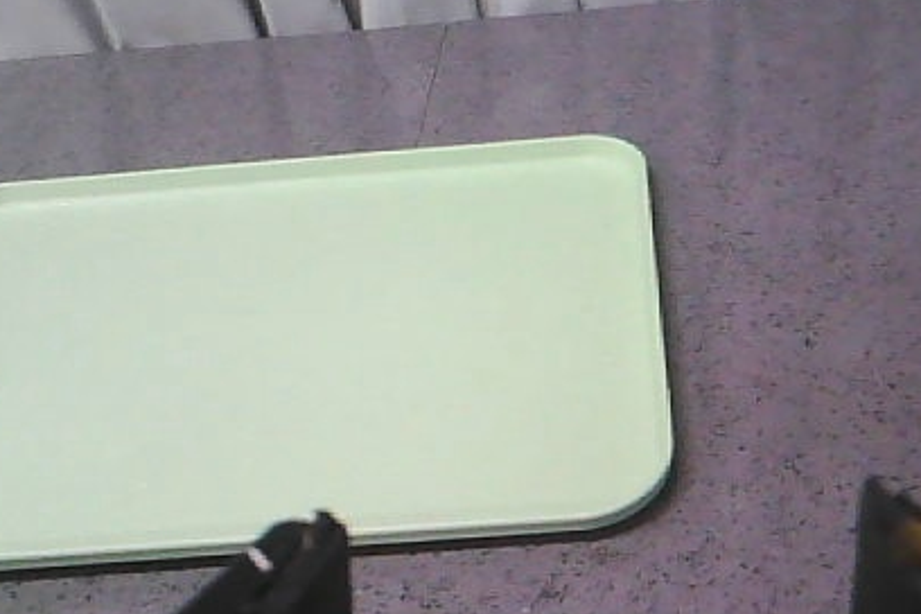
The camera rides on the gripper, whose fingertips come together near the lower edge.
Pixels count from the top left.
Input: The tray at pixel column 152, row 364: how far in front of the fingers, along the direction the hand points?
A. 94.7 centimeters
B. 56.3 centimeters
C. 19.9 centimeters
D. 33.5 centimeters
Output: D
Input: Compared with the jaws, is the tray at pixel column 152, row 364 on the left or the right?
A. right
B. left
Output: B
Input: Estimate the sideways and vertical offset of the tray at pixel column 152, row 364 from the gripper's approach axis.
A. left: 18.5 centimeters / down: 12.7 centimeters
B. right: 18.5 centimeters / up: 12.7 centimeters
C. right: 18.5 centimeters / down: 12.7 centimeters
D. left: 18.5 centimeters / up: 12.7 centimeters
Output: A
